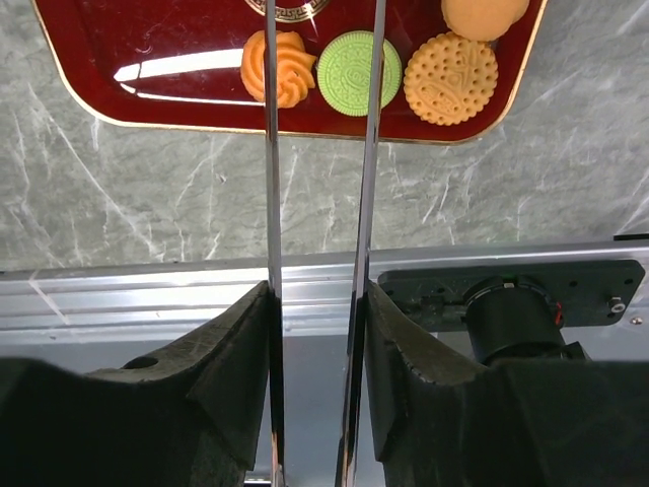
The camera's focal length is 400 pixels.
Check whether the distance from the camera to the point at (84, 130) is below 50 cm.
yes
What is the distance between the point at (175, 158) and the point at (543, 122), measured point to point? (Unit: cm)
about 23.1 cm
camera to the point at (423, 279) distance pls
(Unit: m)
about 0.315 m
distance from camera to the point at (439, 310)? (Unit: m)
about 0.337 m
